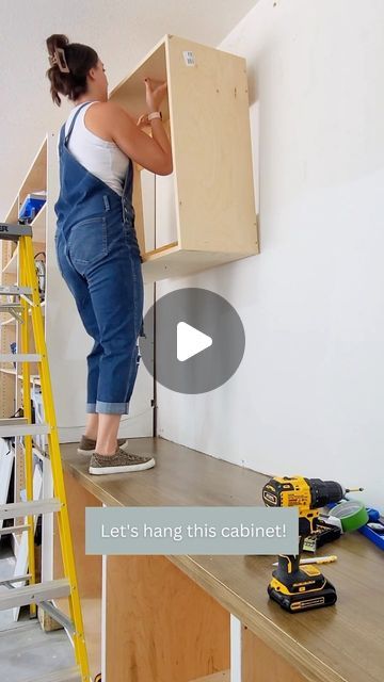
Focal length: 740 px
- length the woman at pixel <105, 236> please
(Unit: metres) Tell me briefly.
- End to end, the woman at pixel <105, 236> spans about 1.58m.
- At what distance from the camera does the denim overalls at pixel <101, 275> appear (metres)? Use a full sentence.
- The distance between the lens and the denim overalls at pixel <101, 275> is 2.70m.
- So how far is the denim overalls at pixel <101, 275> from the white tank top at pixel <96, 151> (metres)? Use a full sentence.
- The segment joining the denim overalls at pixel <101, 275> and the white tank top at pixel <96, 151> has a length of 0.46m.
